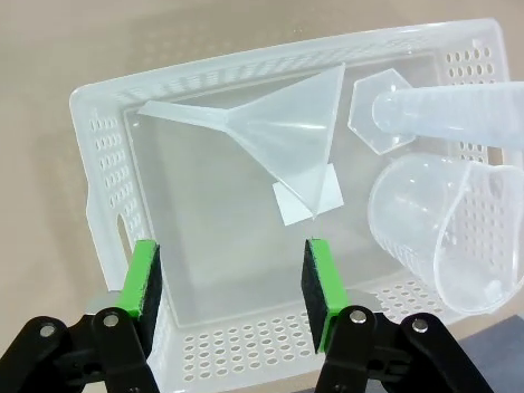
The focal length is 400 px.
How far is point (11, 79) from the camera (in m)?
0.285
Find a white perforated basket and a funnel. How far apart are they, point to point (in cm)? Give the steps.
White perforated basket: at (231, 328), depth ≈ 30.9 cm
Funnel: at (284, 127), depth ≈ 29.5 cm
Offset across the image ≈ 16.5 cm
Depth offset = 30.9 - 29.5 = 1.4 cm
Total distance = sqrt(offset across the image^2 + depth offset^2) = sqrt(16.5^2 + 1.4^2) = 16.6 cm
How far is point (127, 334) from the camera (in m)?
0.092
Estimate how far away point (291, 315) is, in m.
0.309
